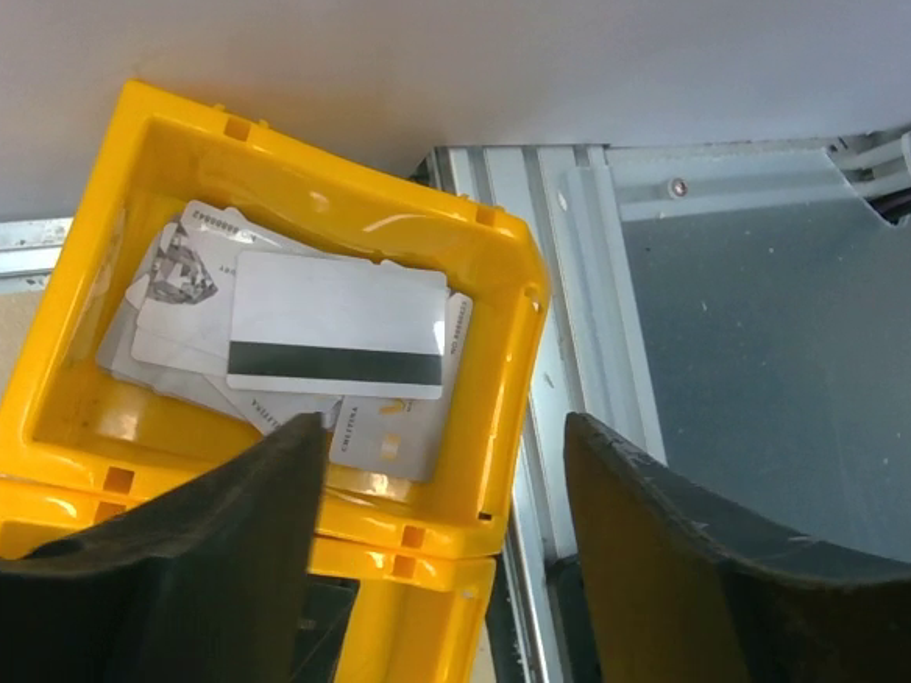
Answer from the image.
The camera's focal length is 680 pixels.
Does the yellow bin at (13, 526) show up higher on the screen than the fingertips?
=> No.
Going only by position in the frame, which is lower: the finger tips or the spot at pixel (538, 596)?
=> The spot at pixel (538, 596) is lower in the frame.
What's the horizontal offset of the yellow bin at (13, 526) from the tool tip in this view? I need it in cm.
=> It comes to 11.4cm to the left.
